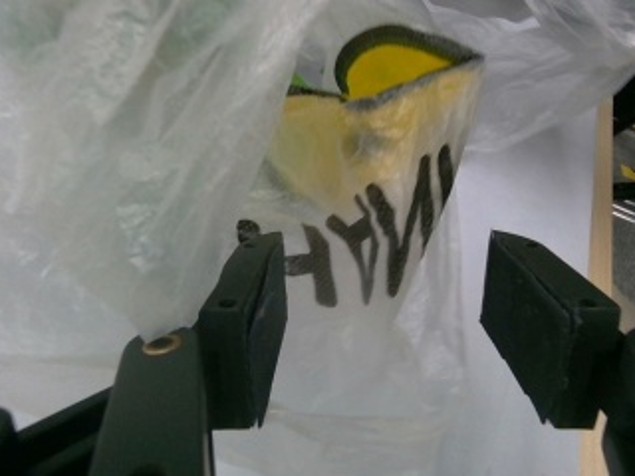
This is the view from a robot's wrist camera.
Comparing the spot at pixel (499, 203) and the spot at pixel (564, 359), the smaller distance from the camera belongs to the spot at pixel (564, 359).
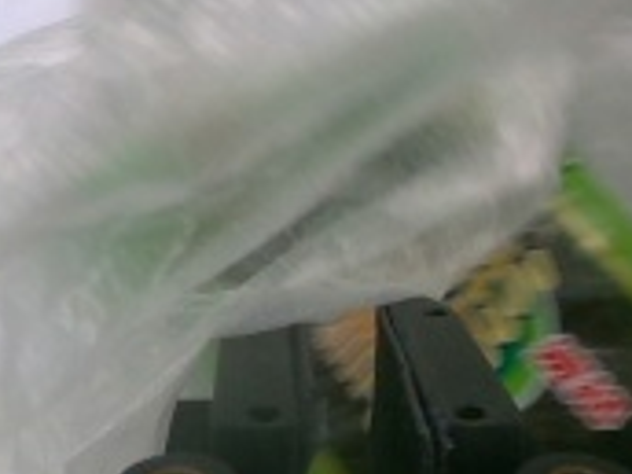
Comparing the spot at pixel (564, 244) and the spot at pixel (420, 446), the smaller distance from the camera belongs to the spot at pixel (420, 446).
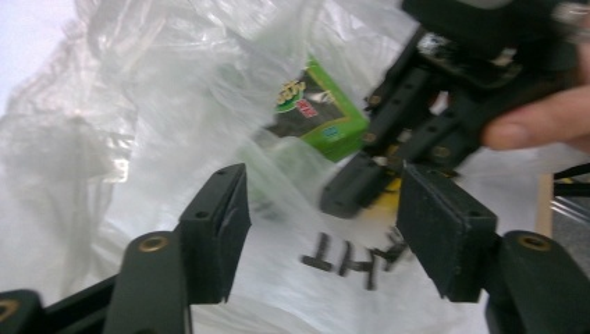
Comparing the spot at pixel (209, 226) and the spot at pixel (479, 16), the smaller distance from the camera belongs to the spot at pixel (209, 226).
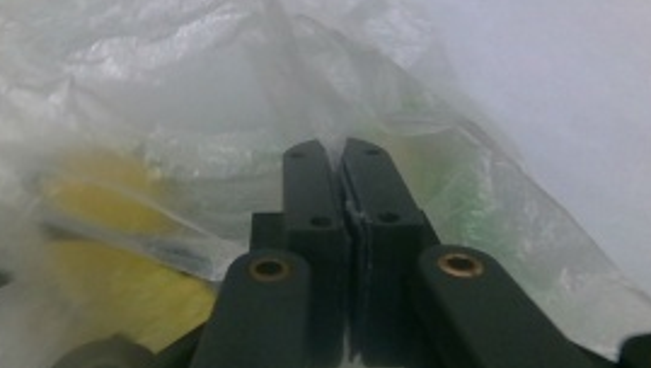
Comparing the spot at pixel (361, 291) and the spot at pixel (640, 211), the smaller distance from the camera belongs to the spot at pixel (361, 291).
